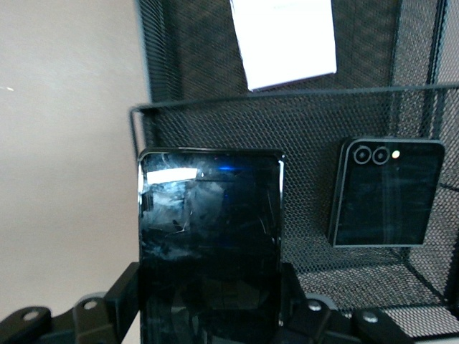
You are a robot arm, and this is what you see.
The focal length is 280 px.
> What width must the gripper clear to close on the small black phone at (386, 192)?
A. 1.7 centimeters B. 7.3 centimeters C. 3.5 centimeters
B. 7.3 centimeters
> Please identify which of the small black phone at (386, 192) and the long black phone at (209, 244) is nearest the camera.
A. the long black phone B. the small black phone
A. the long black phone
